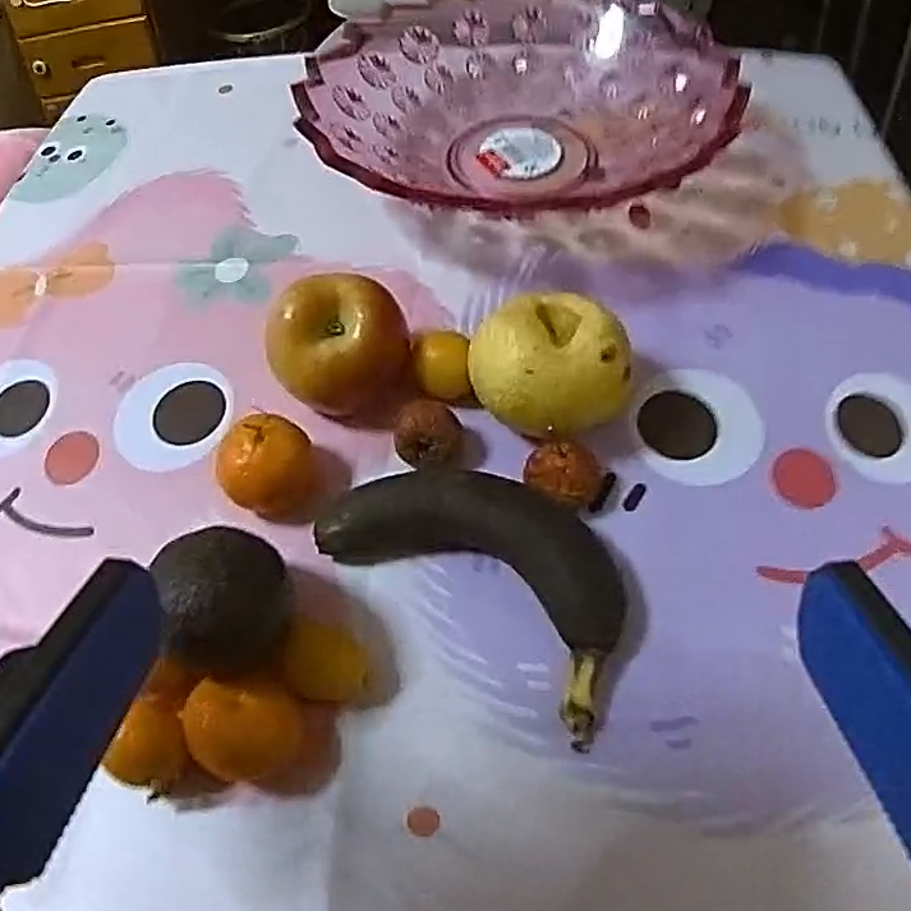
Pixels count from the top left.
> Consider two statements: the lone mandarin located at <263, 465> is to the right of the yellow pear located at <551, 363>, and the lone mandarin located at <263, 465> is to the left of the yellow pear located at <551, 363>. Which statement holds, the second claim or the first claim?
The second claim.
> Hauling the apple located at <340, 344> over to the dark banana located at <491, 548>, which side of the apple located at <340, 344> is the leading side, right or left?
Right.
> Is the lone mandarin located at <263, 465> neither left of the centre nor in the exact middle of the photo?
No.
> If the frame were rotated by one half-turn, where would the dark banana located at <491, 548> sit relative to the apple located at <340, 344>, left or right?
Left.
